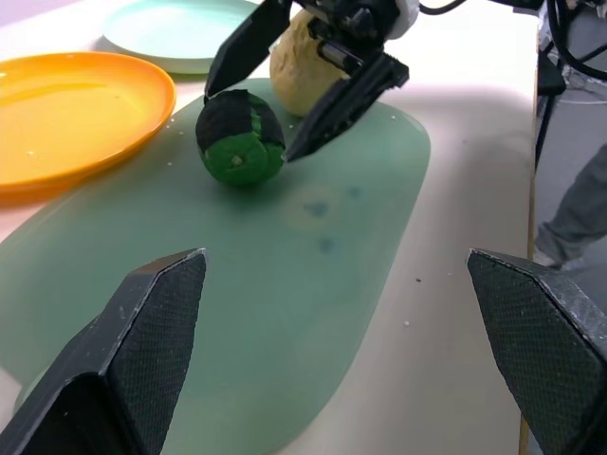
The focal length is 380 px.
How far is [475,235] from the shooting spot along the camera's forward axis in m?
0.241

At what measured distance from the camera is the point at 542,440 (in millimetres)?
72

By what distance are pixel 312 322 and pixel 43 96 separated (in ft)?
1.035

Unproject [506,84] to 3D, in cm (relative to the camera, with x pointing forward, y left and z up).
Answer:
(39.8, -21.9, 15.5)

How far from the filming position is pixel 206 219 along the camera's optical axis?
236 mm

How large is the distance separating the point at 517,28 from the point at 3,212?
63.5 cm

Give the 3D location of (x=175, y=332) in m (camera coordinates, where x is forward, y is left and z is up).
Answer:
(0.081, 0.028, -0.023)

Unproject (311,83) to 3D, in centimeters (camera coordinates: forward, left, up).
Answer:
(27.8, -0.6, 10.8)

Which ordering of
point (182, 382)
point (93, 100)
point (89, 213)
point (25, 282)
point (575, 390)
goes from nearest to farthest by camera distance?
point (575, 390) → point (182, 382) → point (25, 282) → point (89, 213) → point (93, 100)

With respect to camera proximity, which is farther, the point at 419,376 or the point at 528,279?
the point at 419,376

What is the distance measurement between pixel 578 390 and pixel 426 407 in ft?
0.374

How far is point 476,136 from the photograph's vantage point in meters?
0.323

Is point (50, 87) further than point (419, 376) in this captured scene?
Yes

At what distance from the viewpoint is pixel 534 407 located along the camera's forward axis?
7.5 cm

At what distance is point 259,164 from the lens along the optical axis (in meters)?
0.228

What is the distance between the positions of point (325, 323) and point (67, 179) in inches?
7.44

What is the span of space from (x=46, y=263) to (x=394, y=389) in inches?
7.72

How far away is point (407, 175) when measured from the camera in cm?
27.8

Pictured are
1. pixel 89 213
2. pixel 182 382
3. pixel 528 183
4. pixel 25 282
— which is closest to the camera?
pixel 182 382

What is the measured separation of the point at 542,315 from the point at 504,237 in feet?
0.623

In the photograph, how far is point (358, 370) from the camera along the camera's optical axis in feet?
0.568

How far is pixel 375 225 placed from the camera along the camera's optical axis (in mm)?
241

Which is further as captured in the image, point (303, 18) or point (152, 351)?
point (303, 18)
